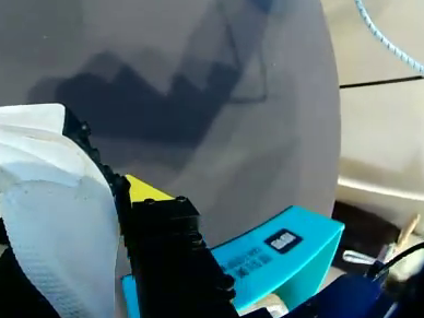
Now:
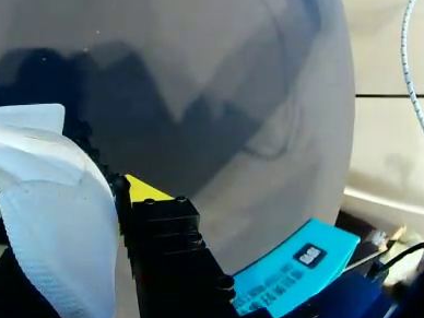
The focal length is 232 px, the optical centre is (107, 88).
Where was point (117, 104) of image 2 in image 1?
[59, 85]
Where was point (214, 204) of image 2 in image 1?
[154, 173]
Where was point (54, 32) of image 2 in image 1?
[17, 39]
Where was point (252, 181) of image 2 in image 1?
[196, 156]
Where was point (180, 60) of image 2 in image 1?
[109, 51]
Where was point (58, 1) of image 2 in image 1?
[20, 18]
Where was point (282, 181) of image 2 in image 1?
[237, 160]
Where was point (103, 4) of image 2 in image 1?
[49, 17]
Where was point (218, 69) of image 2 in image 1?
[144, 56]
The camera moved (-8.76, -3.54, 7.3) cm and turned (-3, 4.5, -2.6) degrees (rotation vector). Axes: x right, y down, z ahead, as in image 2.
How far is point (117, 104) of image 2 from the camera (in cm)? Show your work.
Match in image 1: (59, 85)
Lens distortion: small
With the camera's turn undone = (59, 85) rotated by (3, -4.5, 2.6) degrees = (40, 70)
Parallax in x = 40 - 117 = -77 px
Pixels from centre = 40 - 107 = -67 px
Depth = (focal length * move right - pixels from centre * move ahead) / parallax = (232 * (-8.76) - (-67) * 7.3) / (-77) = (-2032.32 - (-489.1)) / (-77) = -1543.22 / (-77) = 20.0 cm
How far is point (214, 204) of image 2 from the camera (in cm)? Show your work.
Match in image 1: (154, 173)
Lens distortion: too large to triangulate
Depth by eye: about 21.9 cm
